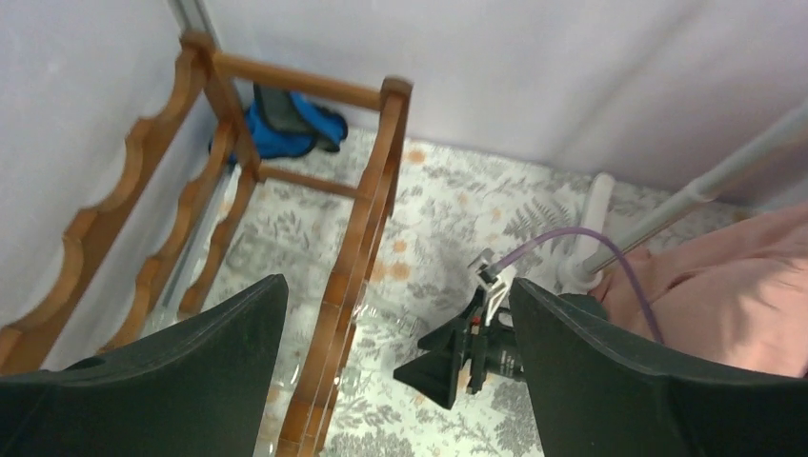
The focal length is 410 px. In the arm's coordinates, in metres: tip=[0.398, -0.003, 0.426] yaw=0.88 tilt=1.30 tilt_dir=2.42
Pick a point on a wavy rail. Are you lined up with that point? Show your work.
Wavy rail: at (29, 335)
Going straight down, the gripper lands at: (367, 382)
Offset right in the image: about -0.243 m
Offset up in the image: about 0.007 m
Image right, in the arm's axes = (cos(yaw), sin(yaw)) = (cos(0.88), sin(0.88)) = (0.637, 0.771)
Image up, in the arm's axes = (-sin(yaw), cos(yaw)) = (-0.771, 0.637)
Move = offset right * image right + offset up * image up = -0.243 * (0.637, 0.771) + 0.007 * (-0.771, 0.637) = (-0.160, -0.183) m
New position = tip + move = (0.398, -0.003) + (-0.160, -0.183) = (0.238, -0.186) m
Length of the move = sqrt((-0.160)^2 + (-0.183)^2) = 0.243 m
Lined up (within 0.02 m)? 0.243 >= 0.02, so no
